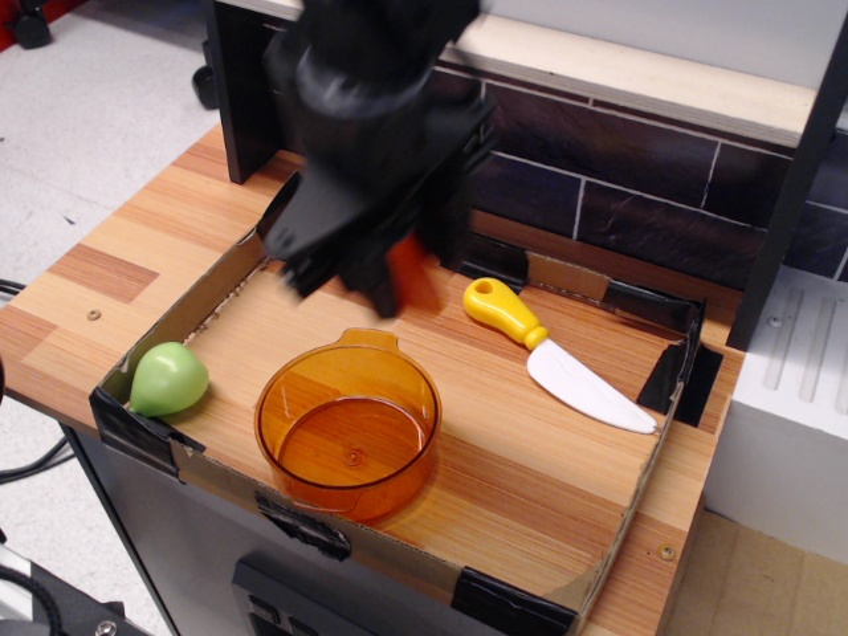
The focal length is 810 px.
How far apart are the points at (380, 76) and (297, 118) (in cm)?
5.2
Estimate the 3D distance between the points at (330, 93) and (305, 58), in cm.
1.9
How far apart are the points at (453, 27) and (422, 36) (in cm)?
1.4
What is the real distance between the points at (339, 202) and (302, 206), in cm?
1.3
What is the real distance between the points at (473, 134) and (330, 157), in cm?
6.4
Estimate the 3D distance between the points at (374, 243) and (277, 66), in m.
0.072
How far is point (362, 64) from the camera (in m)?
0.228
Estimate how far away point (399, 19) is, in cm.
21.4
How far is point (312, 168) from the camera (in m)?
0.287
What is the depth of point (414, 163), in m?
0.277
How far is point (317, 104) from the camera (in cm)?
24.3
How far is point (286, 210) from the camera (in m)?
0.277
